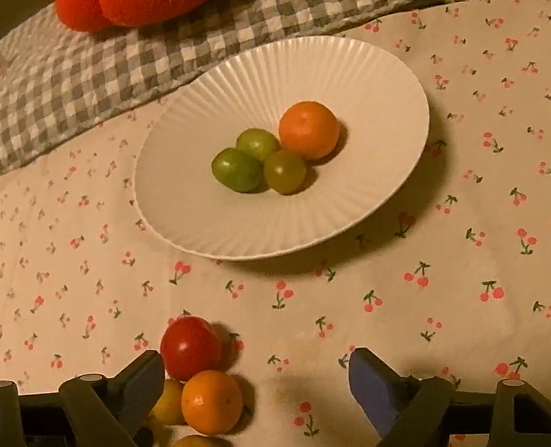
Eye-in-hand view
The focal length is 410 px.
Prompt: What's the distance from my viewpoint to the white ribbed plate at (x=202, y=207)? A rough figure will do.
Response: 11 inches

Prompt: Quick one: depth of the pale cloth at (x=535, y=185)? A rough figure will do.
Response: 9 inches

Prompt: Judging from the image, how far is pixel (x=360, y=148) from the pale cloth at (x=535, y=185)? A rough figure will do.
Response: 5 inches

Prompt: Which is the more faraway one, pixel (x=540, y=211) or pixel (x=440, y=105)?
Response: pixel (x=440, y=105)

